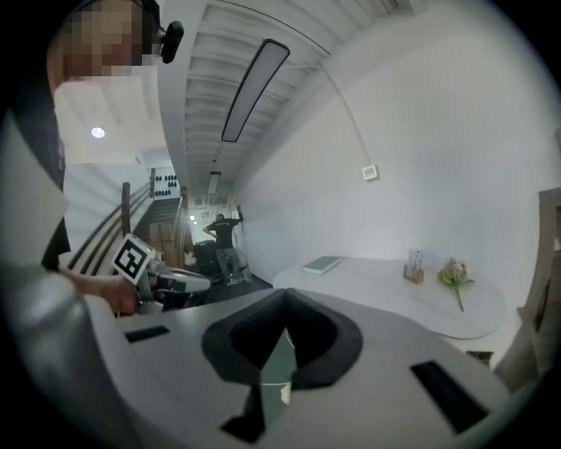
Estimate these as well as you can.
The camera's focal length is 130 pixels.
distance from camera to point (370,151) in m? Just the number.
0.72
Farther one, point (367,269) or point (251,230)?
point (251,230)
what is distance between point (313,155) and point (258,121)
Measure in m. Just the number.
1.15
